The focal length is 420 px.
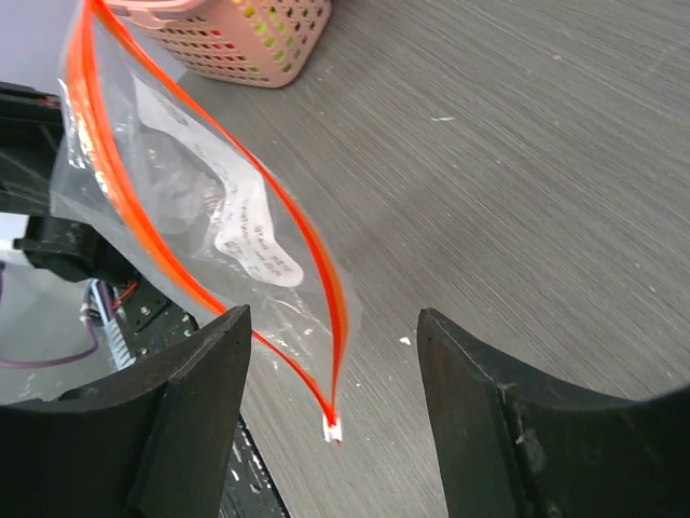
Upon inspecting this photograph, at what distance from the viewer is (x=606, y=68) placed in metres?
0.396

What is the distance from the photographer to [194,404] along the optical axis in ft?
0.300

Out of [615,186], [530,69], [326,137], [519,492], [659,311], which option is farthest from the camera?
[326,137]

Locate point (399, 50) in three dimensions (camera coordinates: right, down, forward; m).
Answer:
(0.073, -0.260, 0.512)

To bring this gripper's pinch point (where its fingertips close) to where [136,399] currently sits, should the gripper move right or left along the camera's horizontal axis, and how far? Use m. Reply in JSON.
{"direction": "left", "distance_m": 0.031}

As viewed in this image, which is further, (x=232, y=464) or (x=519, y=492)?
(x=232, y=464)

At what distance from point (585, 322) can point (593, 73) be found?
0.785 ft

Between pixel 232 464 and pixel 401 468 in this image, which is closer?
pixel 401 468

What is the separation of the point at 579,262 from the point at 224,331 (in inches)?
13.27

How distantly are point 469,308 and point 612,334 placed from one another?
11.3 centimetres

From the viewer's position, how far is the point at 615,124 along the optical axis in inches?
14.85

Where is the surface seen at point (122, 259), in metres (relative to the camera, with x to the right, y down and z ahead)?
(-0.285, -0.006, 0.554)

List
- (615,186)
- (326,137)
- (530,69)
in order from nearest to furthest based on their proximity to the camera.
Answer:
(615,186) → (530,69) → (326,137)

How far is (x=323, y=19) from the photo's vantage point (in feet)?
1.847

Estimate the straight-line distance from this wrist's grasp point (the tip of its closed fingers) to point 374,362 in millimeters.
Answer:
274

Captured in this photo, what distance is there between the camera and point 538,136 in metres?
0.405

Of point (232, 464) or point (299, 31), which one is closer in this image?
point (232, 464)

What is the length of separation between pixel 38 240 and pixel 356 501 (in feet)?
1.423

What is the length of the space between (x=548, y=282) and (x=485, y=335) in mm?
70

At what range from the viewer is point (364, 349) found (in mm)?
418

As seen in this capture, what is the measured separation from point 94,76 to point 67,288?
24.51 inches

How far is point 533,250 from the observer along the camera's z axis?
1.235 feet

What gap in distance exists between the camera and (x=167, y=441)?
7.7cm

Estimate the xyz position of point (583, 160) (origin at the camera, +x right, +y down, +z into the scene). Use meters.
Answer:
(0.221, -0.094, 0.380)

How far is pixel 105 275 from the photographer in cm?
54.8

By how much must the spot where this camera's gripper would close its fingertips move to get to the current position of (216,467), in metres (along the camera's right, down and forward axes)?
(-0.029, 0.034, -0.043)

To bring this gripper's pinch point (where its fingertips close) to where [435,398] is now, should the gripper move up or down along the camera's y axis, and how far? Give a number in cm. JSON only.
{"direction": "down", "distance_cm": 2.2}
